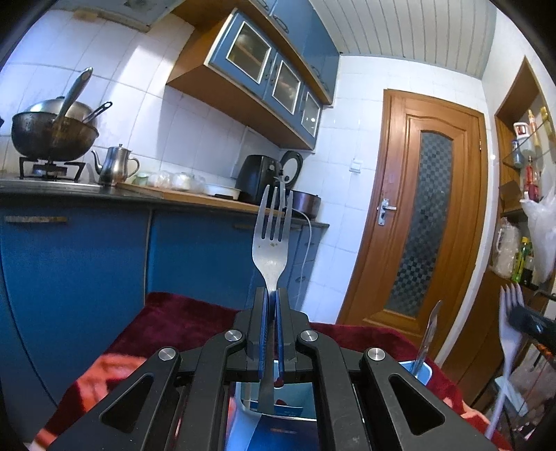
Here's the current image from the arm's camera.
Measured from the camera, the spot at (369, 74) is 126.2 cm away.
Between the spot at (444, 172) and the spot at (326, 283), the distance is 118.2 cm.
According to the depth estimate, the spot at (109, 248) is 36.3 cm from the camera.
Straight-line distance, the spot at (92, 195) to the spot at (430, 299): 170.1 cm.
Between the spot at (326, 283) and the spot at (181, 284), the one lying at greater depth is the spot at (326, 283).
